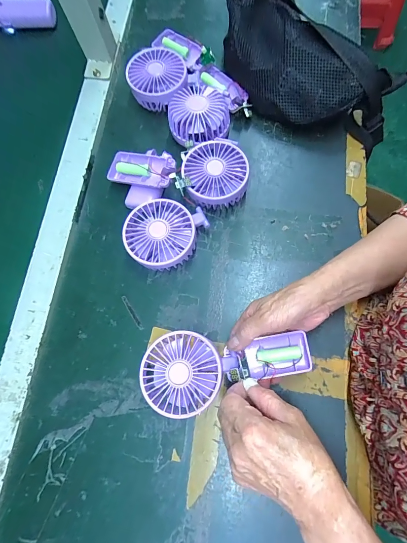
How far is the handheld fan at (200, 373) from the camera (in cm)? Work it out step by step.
Edges: (142, 393), (303, 331)
True size ≈ 18.8 cm
Size in pixels = √((303 - 142)² + (393 - 331)²) = 173 px
Focal length ≈ 290 px
Distance = focal length · true size / size in pixels = 290 · 18.8 / 173 = 31.5 cm
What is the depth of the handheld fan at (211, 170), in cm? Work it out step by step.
Edges: (215, 139), (215, 209)
True size ≈ 9.3 cm
Size in pixels = 209 - 139 = 70 px
Distance = focal length · true size / size in pixels = 290 · 9.3 / 70 = 38.5 cm
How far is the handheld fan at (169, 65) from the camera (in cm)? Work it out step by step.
Edges: (193, 40), (136, 101)
True size ≈ 12.6 cm
Size in pixels = √((193 - 136)² + (101 - 40)²) = 83 px
Distance = focal length · true size / size in pixels = 290 · 12.6 / 83 = 44.0 cm
